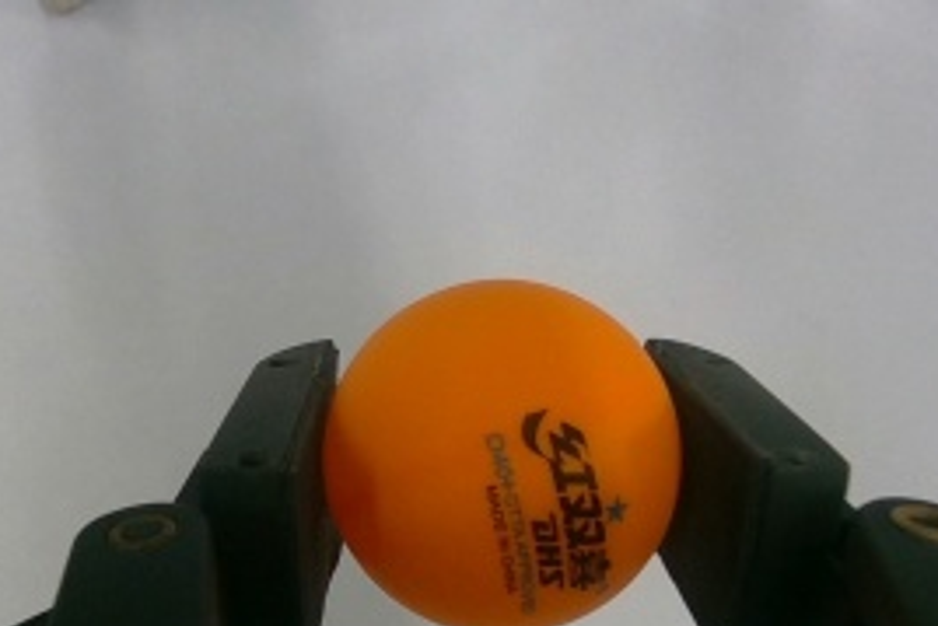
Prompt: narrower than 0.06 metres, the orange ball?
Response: yes

